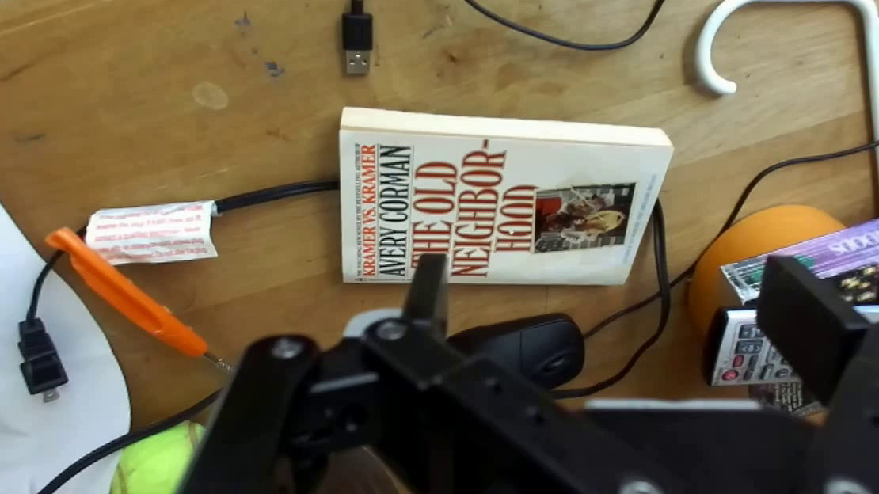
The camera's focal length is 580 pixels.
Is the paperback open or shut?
It is shut.
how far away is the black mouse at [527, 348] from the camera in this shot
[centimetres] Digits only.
38.0
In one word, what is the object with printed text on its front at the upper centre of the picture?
Book
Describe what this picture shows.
A robot gripper is held over a wooden surface with a paperback novel, a black computer mouse, cables, an orange-handled tool, a remote control and other odds and ends.
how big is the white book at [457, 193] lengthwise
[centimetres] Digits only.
17.8
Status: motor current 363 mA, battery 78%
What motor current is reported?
The reported motor current is 363 mA.
